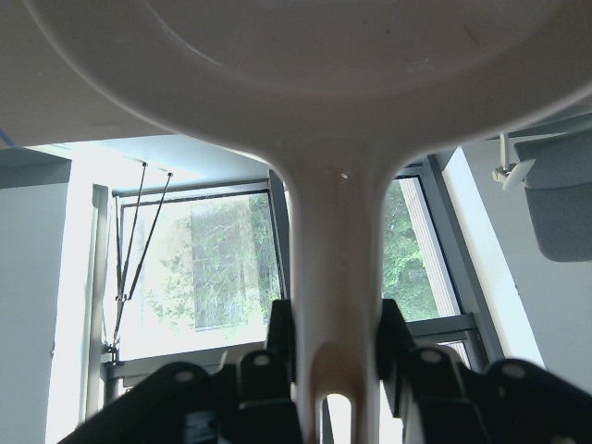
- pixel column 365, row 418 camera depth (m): 0.134
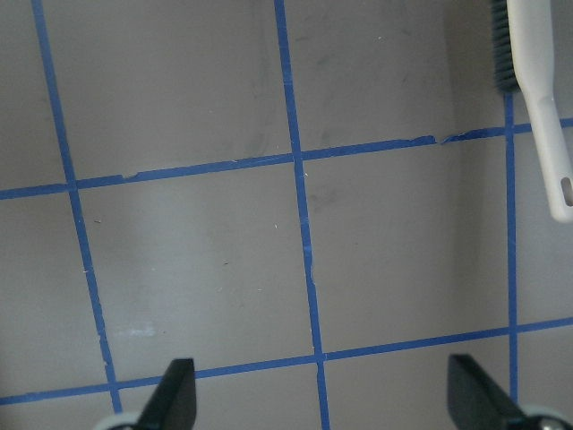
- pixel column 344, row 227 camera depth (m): 0.470
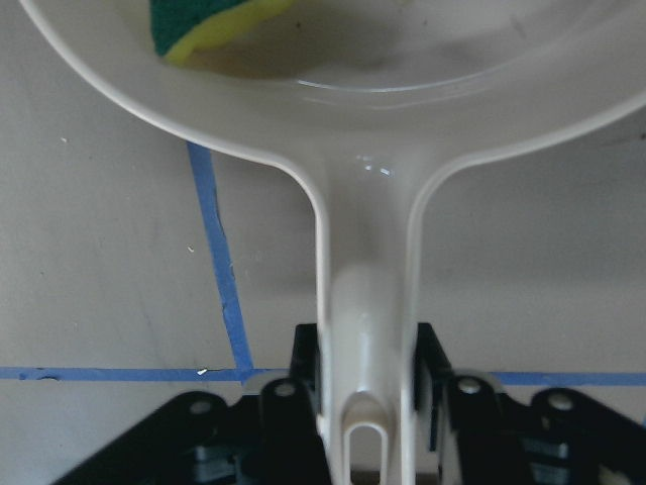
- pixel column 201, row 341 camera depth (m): 0.271
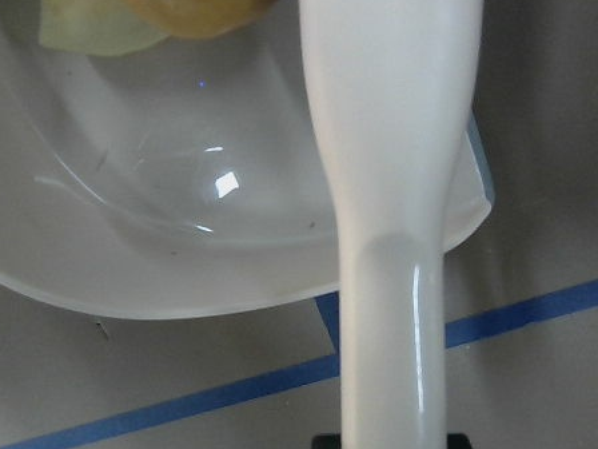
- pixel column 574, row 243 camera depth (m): 0.208
